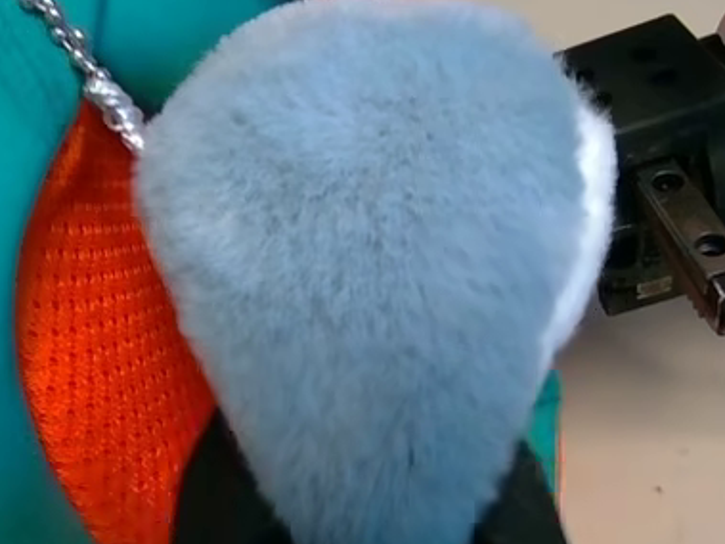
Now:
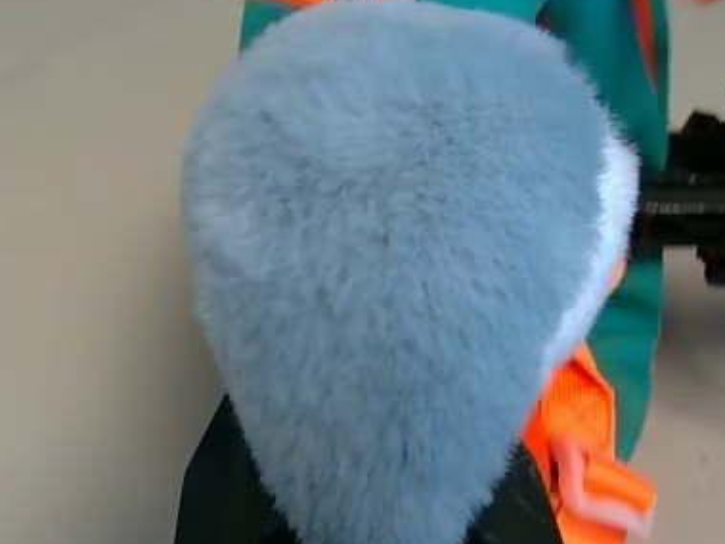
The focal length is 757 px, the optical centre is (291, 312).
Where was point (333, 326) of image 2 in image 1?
moved
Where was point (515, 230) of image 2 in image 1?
moved
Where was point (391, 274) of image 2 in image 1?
moved
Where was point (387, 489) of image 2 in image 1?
moved
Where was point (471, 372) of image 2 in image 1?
moved
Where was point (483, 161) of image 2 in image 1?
moved
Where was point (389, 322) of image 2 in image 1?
moved
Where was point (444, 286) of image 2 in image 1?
moved
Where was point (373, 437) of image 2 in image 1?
moved
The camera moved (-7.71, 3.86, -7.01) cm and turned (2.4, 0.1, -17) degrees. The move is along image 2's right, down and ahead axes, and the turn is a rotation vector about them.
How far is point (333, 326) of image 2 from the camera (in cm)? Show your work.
In image 1: it moved, so can't triangulate
Depth by eye ≈ 7.3 cm
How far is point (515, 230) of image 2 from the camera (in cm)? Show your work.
In image 1: it moved, so can't triangulate
Depth by eye ≈ 7.2 cm
